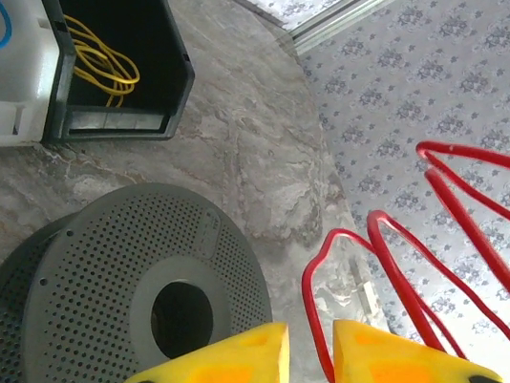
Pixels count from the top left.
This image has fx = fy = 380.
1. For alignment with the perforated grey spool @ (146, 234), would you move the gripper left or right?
left
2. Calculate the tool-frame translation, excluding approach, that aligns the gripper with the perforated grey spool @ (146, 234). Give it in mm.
left: 109 mm and down: 59 mm
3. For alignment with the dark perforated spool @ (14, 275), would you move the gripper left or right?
left
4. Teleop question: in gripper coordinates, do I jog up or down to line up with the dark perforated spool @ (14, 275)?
down
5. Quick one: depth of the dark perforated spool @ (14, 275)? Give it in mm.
237 mm
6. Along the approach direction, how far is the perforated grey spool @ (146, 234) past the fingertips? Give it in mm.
148 mm
